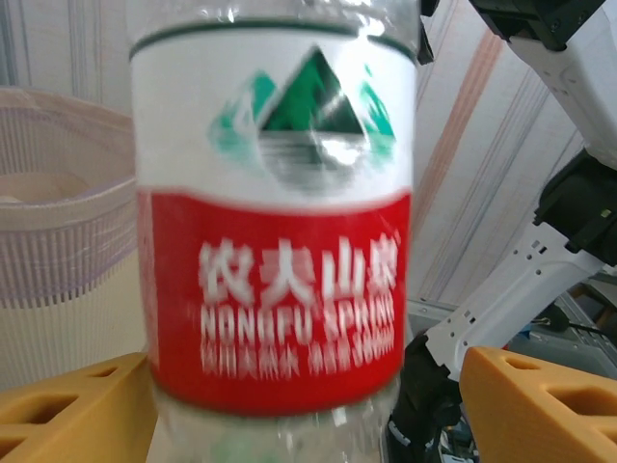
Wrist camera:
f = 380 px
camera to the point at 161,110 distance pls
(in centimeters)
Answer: 6 centimeters.
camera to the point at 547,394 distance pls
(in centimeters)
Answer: 7 centimeters.
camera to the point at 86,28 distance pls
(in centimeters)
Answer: 59 centimeters.
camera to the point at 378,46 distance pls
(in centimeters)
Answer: 6 centimeters.
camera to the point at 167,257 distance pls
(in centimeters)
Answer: 6 centimeters.
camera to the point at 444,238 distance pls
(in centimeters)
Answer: 73 centimeters.
